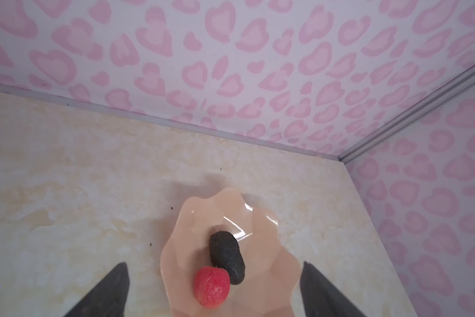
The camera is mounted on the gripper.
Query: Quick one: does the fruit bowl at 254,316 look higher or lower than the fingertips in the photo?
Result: lower
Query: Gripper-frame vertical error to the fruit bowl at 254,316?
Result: 28.7 centimeters down
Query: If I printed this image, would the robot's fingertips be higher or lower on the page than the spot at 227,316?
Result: higher
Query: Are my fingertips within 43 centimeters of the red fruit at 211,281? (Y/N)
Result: Y
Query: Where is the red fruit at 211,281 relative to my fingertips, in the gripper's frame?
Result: 0.1 centimeters left, then 20.3 centimeters down, then 13.5 centimeters forward
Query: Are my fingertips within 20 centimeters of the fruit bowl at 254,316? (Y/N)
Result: N
